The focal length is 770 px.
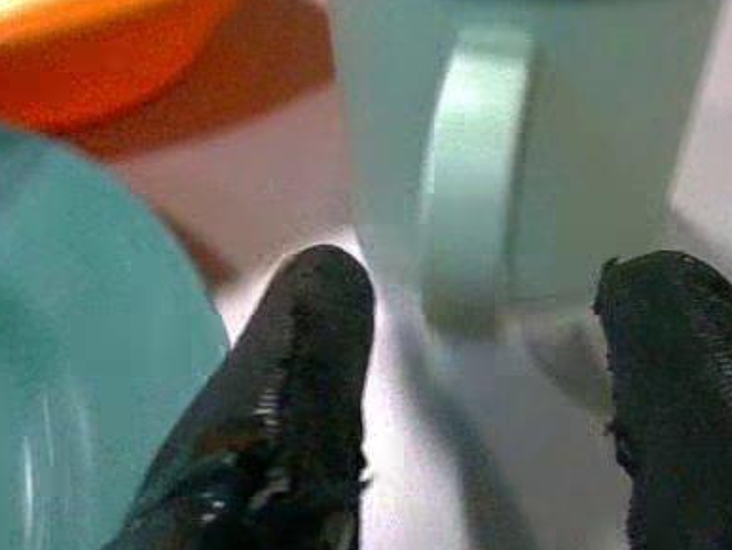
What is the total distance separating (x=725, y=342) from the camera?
7.0cm

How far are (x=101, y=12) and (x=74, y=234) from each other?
0.048 metres

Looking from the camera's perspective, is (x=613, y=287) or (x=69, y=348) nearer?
(x=613, y=287)

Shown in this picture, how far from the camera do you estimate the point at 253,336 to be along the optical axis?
8.0cm

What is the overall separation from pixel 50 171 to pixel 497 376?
0.339 ft

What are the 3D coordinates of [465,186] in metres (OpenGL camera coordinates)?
(0.014, 0.013, -0.108)

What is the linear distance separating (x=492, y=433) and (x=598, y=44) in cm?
7.4

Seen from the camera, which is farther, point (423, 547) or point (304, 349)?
point (423, 547)

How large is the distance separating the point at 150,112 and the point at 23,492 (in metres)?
0.124

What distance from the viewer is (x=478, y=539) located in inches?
5.33

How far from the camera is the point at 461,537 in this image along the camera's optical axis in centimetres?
13.5

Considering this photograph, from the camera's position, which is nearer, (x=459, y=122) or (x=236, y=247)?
(x=459, y=122)

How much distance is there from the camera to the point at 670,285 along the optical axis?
83 mm

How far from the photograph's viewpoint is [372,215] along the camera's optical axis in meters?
0.164

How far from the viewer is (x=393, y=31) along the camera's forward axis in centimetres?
12.7

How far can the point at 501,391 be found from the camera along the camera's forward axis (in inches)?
6.04

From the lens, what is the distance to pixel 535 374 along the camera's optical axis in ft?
0.512

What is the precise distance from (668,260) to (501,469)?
67 mm

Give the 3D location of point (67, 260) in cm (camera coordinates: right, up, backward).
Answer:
(-5.9, 0.3, -16.0)

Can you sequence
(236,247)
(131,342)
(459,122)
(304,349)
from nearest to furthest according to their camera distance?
(304,349) < (459,122) < (131,342) < (236,247)

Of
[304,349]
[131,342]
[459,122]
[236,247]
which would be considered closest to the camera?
[304,349]

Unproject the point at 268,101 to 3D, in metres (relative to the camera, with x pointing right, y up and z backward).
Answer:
(-0.029, 0.052, -0.231)

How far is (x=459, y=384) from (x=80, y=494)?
7.1 cm
